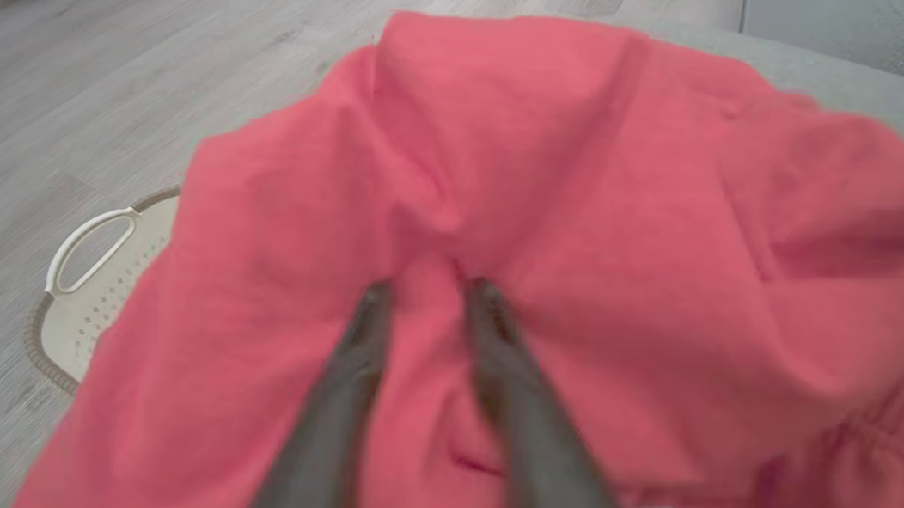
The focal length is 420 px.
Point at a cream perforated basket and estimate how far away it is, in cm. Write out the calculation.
Position in the image: (86, 290)
Edge pixels: (38, 368), (138, 203)
Size in pixels = sqrt((138 - 38)^2 + (368 - 203)^2) = 193 px
Physical size: about 19.6 cm
Distance = focal length * physical size / size in pixels = 420 * 19.6 / 193 = 42.7 cm
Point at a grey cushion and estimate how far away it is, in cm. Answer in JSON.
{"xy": [867, 88], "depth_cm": 20.2}
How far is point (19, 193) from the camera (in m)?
0.703
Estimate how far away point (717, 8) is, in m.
1.033
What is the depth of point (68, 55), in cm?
97.3
